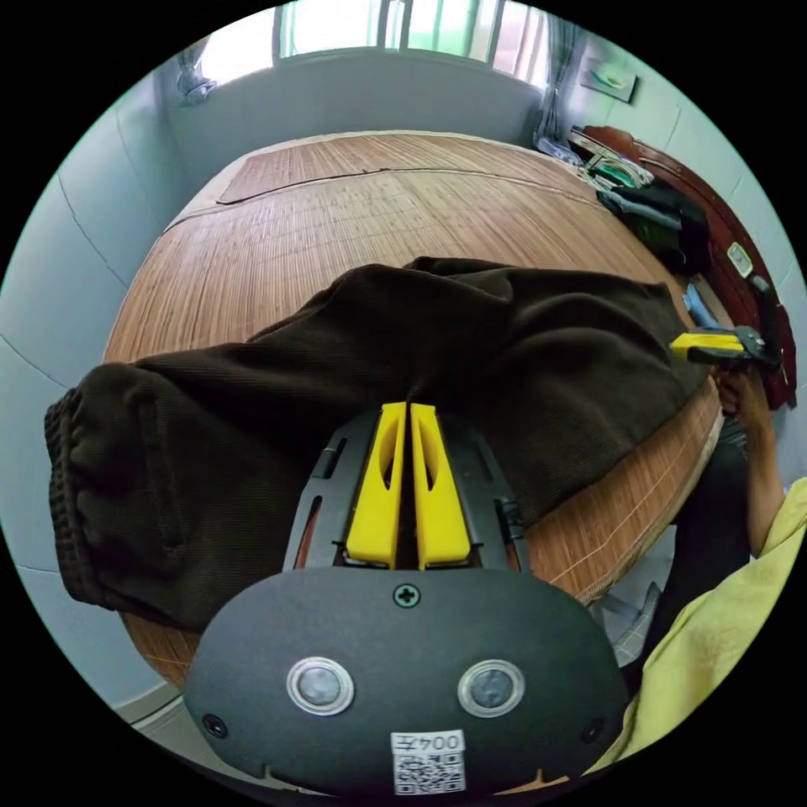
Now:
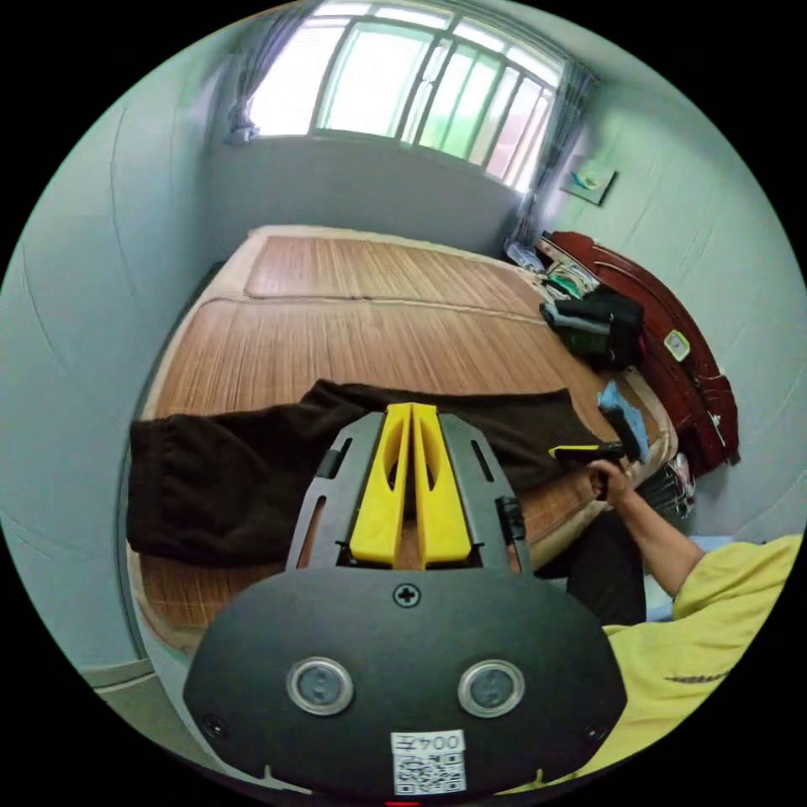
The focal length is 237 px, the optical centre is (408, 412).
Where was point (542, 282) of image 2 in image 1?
[589, 173]
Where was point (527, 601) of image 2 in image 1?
on the gripper
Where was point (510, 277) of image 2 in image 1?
[552, 165]
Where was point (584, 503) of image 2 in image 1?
[705, 435]
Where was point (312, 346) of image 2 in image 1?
[314, 225]
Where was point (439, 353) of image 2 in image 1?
[508, 220]
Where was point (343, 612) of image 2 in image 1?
on the gripper
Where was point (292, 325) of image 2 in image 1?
[282, 213]
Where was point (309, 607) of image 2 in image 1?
on the gripper
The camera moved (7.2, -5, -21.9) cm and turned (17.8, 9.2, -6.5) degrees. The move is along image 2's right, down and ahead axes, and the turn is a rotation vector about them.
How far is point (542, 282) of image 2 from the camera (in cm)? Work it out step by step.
Match in image 1: (589, 173)
Lens distortion: too large to triangulate
Estimated depth ~ 153.2 cm
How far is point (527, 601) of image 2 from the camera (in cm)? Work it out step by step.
Match in image 1: it moves with the camera, so can't triangulate
Estimated depth ~ 4.3 cm
